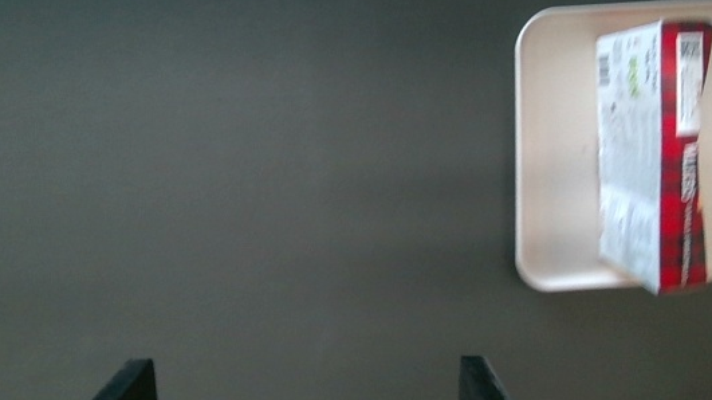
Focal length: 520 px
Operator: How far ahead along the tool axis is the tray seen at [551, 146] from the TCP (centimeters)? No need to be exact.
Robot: The tray seen at [551, 146] is 35 centimeters ahead.
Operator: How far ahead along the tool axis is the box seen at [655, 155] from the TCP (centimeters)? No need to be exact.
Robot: The box seen at [655, 155] is 26 centimeters ahead.
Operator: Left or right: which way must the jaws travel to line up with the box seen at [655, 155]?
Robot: My answer: right.
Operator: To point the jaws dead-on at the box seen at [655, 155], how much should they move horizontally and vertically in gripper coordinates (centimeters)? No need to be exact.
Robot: Move 27 centimeters right and 4 centimeters up.
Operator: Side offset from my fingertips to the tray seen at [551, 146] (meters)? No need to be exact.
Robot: Estimate: 0.22 meters right.
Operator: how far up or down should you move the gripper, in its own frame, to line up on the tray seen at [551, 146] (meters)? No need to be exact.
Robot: It's 0.04 meters up.
